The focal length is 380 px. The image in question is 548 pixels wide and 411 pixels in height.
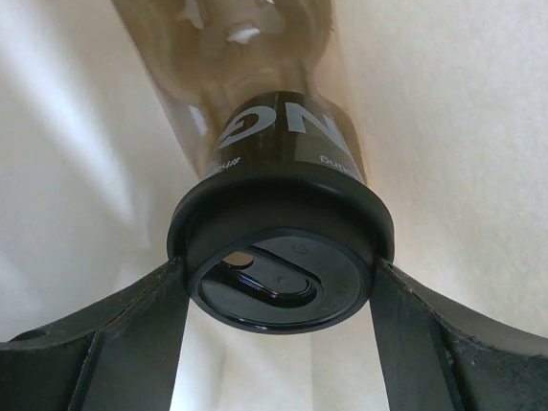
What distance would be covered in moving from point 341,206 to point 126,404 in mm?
83

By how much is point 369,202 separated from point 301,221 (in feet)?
0.088

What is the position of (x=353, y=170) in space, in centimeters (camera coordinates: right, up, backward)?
(3.1, 1.4, -14.8)

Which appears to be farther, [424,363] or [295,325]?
[295,325]

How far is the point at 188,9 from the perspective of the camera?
0.703ft

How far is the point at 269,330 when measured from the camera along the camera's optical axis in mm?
161

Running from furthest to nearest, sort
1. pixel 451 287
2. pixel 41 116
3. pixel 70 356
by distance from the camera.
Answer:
pixel 451 287
pixel 41 116
pixel 70 356

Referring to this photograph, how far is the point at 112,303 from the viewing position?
9.5 cm

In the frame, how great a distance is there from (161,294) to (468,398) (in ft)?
0.268

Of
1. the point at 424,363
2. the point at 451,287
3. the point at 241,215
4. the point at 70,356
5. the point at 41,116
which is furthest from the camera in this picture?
the point at 451,287

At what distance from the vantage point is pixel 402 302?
0.339 ft

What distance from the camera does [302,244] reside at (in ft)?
0.414

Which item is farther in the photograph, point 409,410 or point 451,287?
point 451,287

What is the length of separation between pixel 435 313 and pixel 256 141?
9.0 cm

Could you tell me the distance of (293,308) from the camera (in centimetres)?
15.1

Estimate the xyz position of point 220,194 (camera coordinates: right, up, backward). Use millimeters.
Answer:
(-18, 4, -127)

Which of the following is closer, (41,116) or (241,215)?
(241,215)

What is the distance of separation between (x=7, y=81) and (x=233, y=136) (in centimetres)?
15.5

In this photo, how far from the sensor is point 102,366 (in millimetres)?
75

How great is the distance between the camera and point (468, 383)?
6.7 centimetres

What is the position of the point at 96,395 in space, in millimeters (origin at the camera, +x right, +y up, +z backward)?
(-34, -37, -72)

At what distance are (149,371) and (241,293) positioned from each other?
5.0 centimetres

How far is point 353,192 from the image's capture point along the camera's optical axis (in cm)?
12.6
